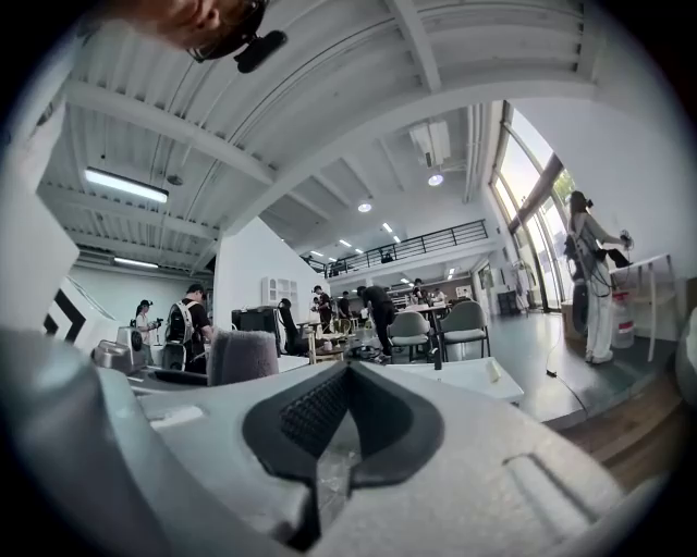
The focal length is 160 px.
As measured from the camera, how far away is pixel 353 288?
716.8cm

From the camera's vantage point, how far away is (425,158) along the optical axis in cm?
407.5

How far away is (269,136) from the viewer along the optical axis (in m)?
1.30

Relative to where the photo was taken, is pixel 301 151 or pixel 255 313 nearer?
pixel 301 151

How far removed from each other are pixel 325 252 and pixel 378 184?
11.988 feet

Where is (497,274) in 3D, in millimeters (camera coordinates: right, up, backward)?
(5072, 166, -4609)

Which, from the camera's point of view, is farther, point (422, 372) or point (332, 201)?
point (332, 201)

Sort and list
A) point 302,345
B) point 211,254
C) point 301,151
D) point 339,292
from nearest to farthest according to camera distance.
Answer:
point 301,151 → point 302,345 → point 211,254 → point 339,292

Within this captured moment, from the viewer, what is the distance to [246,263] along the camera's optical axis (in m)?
3.27

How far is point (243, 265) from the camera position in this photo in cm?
317.0

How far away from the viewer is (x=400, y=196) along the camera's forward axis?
588.2 cm

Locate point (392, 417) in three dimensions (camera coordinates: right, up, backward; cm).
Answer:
(2.0, -6.6, -6.4)

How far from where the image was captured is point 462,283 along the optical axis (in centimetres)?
587.7

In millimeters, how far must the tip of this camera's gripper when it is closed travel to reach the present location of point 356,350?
3192

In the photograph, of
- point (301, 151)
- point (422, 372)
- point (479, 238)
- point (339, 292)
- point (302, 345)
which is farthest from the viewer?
point (339, 292)

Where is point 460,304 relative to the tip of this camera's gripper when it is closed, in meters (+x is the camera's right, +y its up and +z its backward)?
(1.047, -0.182, -1.288)

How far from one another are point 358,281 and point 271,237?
13.340 feet

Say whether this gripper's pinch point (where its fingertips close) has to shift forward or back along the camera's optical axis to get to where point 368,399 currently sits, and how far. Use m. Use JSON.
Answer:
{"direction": "back", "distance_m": 0.024}

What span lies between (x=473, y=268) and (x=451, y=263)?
1.03m

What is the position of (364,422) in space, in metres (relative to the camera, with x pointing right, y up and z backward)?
(0.009, -0.091, -0.085)

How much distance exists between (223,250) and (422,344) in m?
3.46

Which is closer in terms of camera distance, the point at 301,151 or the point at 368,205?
the point at 301,151

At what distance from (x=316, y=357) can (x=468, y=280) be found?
6.57 m

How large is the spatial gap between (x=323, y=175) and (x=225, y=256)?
3720 millimetres

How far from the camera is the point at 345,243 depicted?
7090 mm

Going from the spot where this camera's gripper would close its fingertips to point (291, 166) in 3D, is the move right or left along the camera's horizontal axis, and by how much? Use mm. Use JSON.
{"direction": "left", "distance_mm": 663}

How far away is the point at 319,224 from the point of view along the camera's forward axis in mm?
6664
